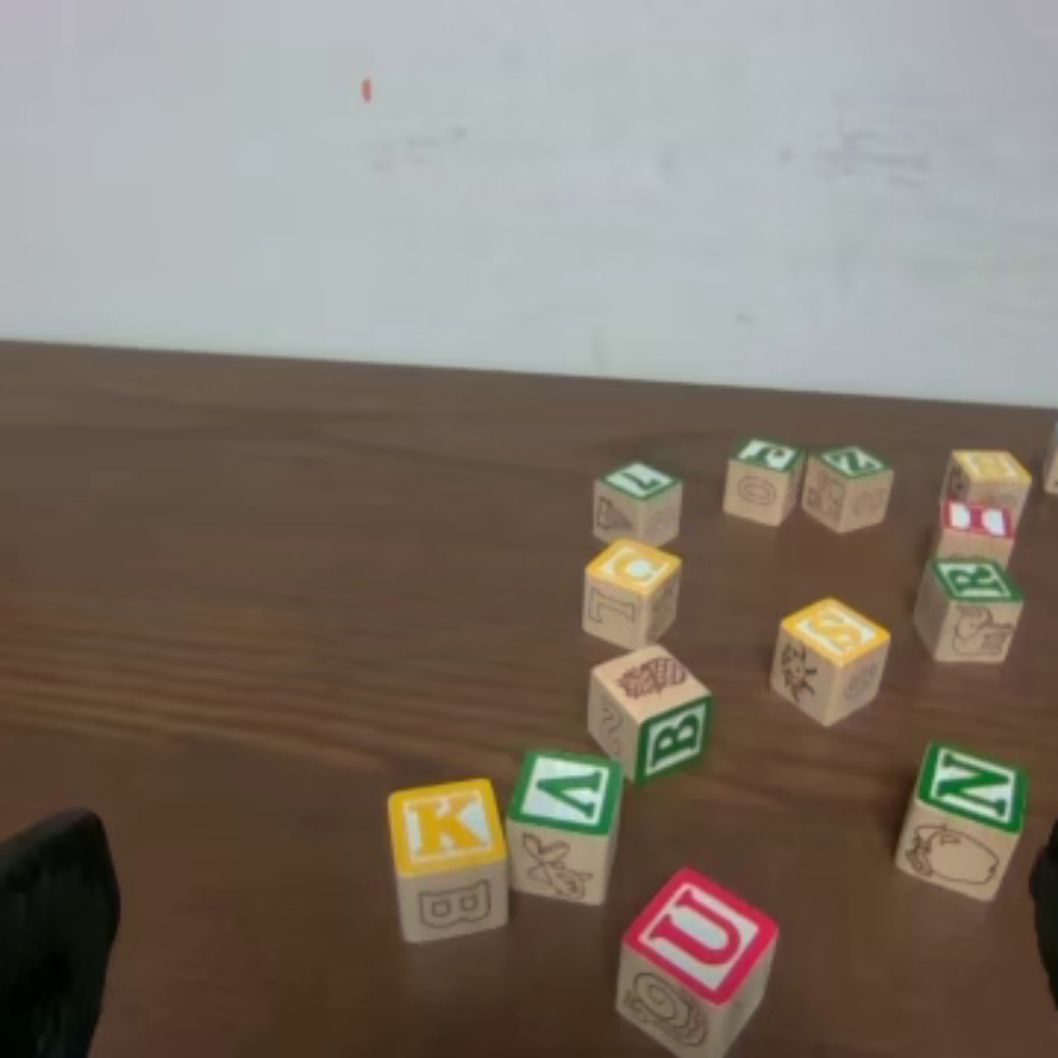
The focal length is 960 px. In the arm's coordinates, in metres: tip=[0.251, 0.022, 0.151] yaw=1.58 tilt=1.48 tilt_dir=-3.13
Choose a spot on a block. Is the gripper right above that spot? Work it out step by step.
Block: at (700, 938)
Going straight down, the gripper lands: below the image
Offset right in the image ≈ 0.039 m
Offset up in the image ≈ 0.087 m
Image right, in the arm's axes = (cos(yaw), sin(yaw)) = (cos(1.58), sin(1.58)) = (-0.009, 1.000)
Image up, in the arm's axes = (-sin(yaw), cos(yaw)) = (-1.000, -0.009)
Move = offset right × image right + offset up × image up = 0.039 × (-0.009, 1.000) + 0.087 × (-1.000, -0.009) = (-0.087, 0.038) m
Target = tip + move = (0.251, 0.022) + (-0.087, 0.038) = (0.164, 0.060) m
Distance to move = √((-0.087)² + 0.038²) = 0.095 m
Lined up (within 0.02 m)? 0.095 ≥ 0.02, so no
